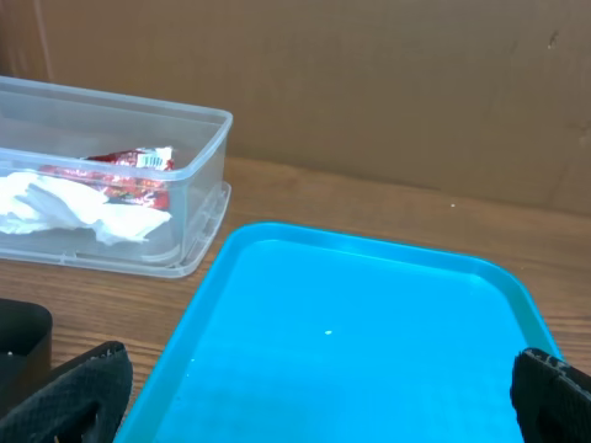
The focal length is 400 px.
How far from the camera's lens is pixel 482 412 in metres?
0.274

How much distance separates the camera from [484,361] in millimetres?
316

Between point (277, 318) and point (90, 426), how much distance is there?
0.837ft

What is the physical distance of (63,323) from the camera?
31.2 centimetres

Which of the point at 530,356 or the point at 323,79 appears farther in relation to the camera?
the point at 323,79

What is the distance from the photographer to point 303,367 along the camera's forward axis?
11.58 inches

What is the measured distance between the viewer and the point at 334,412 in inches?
10.42

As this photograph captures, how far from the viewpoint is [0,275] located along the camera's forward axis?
349 mm

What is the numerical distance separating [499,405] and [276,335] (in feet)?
0.572

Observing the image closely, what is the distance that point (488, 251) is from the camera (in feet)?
1.529

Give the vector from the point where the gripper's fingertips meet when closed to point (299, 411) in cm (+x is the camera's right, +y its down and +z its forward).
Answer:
(-0.3, 9.2, 16.9)

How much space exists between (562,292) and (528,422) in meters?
0.405

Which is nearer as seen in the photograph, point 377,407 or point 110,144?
point 377,407

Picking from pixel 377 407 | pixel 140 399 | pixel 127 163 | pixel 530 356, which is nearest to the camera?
pixel 530 356

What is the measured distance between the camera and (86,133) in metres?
0.469

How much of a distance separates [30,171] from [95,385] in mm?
305

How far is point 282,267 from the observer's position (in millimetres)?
393

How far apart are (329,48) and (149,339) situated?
0.413m

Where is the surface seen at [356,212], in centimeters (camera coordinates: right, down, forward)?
(7.9, -1.2, 51.3)

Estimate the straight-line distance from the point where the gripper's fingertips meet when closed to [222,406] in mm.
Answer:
195

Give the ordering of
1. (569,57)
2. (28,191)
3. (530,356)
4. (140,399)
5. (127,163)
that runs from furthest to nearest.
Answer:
(569,57) > (127,163) > (28,191) > (140,399) > (530,356)

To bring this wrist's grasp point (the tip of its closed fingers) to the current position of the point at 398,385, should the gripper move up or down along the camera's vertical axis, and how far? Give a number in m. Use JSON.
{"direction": "down", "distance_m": 0.087}

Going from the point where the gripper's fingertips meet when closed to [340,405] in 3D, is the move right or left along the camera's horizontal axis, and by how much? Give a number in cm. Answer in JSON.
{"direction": "right", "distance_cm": 2.5}

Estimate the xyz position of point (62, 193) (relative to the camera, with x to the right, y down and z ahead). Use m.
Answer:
(-0.191, -0.023, 0.341)

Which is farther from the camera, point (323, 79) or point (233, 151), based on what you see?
point (233, 151)

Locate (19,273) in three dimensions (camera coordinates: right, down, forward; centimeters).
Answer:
(-23.3, 4.4, 35.2)

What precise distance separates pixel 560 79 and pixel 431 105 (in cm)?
16.9
